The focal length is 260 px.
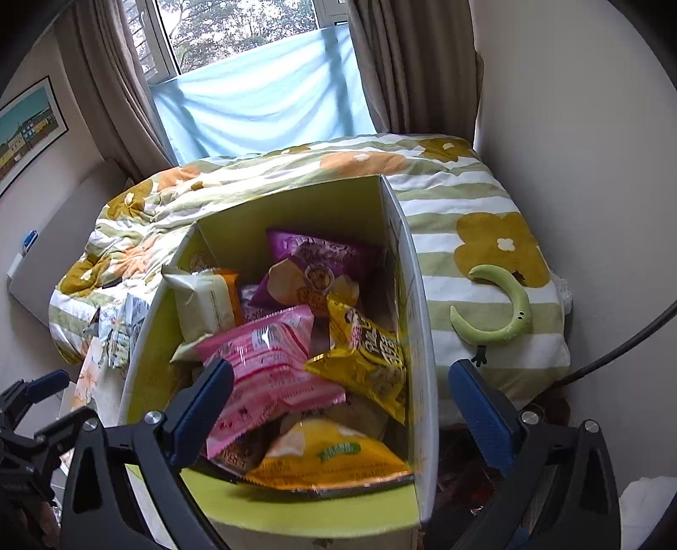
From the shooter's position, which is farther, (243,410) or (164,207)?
(164,207)

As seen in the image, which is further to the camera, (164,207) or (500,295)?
(164,207)

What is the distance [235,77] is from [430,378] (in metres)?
1.51

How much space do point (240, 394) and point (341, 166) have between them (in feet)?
2.61

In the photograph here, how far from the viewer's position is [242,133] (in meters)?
1.20

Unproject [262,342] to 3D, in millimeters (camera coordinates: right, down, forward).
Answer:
(-57, 40, 182)

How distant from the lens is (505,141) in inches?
29.27

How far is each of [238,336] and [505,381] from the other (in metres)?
0.46

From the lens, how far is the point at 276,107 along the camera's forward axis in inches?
43.00

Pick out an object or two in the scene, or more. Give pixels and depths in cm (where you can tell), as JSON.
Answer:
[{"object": "green cardboard box", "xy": [296, 514]}, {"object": "green crescent toy", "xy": [522, 303], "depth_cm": 42.0}]

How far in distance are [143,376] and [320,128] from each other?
1.38 meters

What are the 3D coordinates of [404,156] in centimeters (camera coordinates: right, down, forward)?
(22.2, -44.7, 78.3)

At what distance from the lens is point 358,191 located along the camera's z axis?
0.27 metres

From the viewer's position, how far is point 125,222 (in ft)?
2.93

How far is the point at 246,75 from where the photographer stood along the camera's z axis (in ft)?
3.04

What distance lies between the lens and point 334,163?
808 millimetres

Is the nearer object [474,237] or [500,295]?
[500,295]

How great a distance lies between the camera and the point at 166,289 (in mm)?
232
